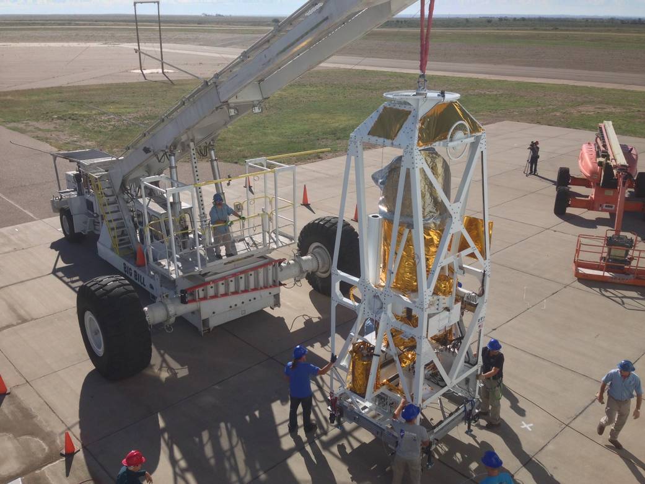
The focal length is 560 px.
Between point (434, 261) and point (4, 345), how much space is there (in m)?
7.48

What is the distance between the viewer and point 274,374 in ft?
28.6

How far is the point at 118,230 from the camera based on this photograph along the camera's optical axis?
1157 cm

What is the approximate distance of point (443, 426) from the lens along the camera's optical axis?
6.88 metres

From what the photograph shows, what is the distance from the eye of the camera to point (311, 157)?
22.7m

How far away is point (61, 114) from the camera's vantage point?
33.1 metres

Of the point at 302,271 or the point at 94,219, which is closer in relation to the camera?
the point at 302,271

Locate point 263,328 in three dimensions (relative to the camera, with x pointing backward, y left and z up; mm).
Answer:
(-10078, 1073, -1565)

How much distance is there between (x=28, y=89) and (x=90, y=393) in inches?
1663

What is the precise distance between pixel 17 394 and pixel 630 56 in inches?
2790

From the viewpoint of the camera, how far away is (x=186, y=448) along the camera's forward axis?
7160 mm

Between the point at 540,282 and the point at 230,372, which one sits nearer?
the point at 230,372

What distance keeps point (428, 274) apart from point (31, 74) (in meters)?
56.2

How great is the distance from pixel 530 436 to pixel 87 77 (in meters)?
52.5

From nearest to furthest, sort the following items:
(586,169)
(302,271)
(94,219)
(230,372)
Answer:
(230,372) → (302,271) → (94,219) → (586,169)

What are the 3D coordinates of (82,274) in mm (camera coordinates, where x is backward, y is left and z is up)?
(-12117, 5200, -712)

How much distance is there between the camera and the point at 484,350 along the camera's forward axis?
780 centimetres

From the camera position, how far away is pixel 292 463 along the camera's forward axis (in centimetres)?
691

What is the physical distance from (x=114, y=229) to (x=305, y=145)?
46.4 feet

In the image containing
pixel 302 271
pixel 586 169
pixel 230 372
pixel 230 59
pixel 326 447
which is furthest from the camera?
pixel 230 59

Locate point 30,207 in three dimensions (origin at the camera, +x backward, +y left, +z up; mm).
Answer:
(-16828, 8789, 1045)

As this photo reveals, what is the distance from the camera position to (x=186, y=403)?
8.05 m

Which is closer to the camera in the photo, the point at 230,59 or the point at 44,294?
the point at 44,294
